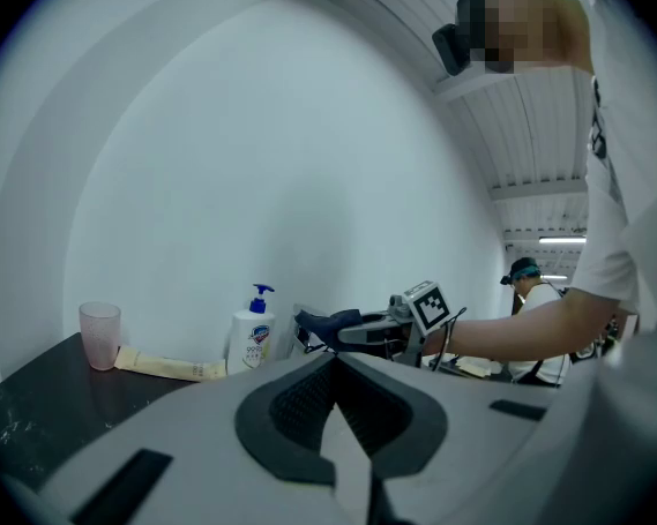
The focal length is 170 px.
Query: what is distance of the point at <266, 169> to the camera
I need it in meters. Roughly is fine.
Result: 0.39 m
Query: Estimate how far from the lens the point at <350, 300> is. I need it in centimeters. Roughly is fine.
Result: 53 cm
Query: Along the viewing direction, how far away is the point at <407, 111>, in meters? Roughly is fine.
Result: 0.74 m
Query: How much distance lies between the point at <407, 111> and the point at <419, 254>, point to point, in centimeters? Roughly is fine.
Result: 81 cm
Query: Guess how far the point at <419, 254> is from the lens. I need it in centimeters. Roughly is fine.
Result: 74 cm
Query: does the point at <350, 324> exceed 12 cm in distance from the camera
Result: Yes
